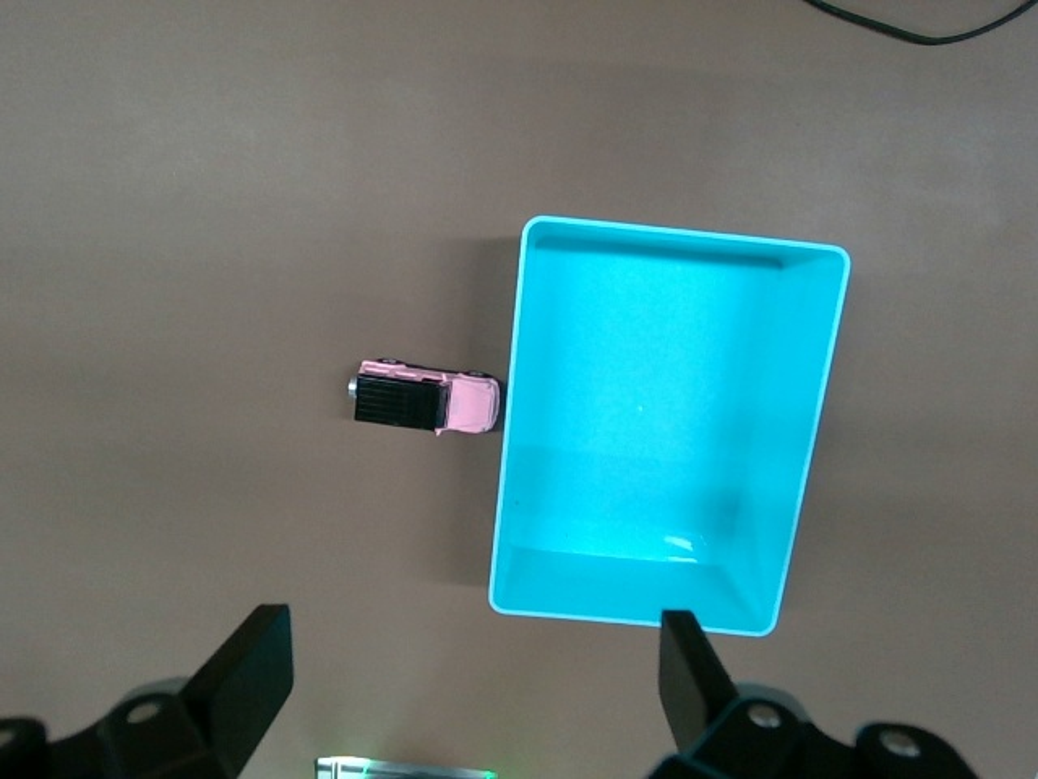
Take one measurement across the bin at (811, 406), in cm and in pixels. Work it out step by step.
Actual size ≈ 24.6 cm
Edge pixels: (506, 413), (813, 443)
Apparent size = √((813 − 506)² + (443 − 413)²) = 308 px
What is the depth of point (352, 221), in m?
0.518
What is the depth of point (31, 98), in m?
0.500
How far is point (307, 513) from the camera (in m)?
0.575
